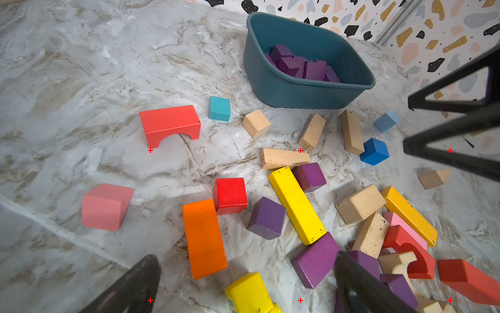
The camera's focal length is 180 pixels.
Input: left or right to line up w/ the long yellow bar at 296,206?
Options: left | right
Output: right
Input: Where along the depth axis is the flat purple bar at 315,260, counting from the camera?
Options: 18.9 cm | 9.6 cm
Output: 18.9 cm
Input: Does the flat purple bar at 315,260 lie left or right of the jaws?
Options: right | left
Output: right
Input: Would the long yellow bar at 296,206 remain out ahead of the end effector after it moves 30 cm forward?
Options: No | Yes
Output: No
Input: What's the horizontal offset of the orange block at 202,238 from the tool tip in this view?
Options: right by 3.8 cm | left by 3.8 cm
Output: left by 3.8 cm
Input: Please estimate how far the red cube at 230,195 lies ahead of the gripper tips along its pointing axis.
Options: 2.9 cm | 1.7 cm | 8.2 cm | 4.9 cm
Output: 8.2 cm
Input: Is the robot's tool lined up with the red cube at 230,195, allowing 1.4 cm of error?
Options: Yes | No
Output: No
